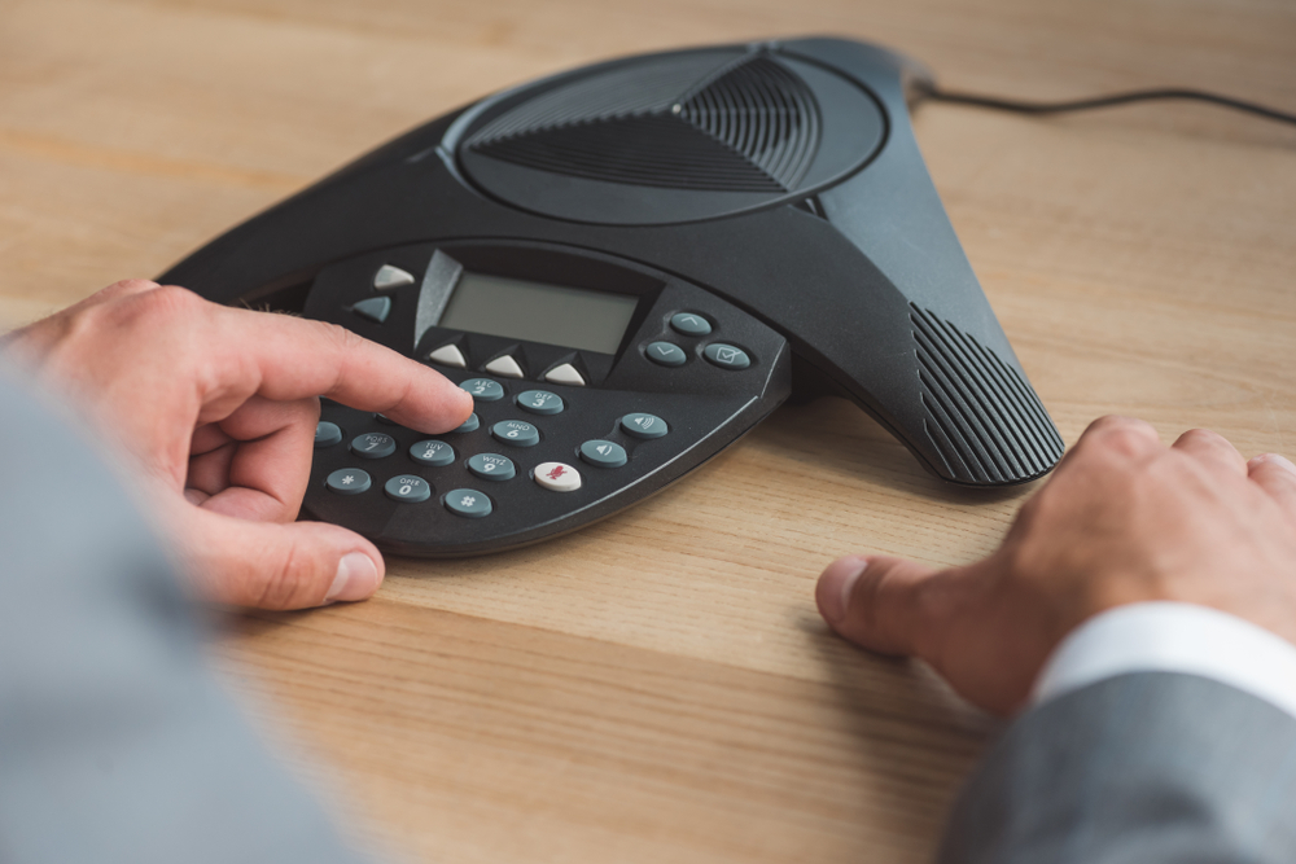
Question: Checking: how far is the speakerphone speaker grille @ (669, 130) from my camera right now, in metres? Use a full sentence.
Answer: The image puts the speakerphone speaker grille @ (669, 130) at a depth of 0.593 m.

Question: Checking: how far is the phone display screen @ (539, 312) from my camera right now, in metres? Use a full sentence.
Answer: The image puts the phone display screen @ (539, 312) at a depth of 0.539 m.

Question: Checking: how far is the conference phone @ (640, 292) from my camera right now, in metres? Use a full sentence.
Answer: The image puts the conference phone @ (640, 292) at a depth of 0.534 m.

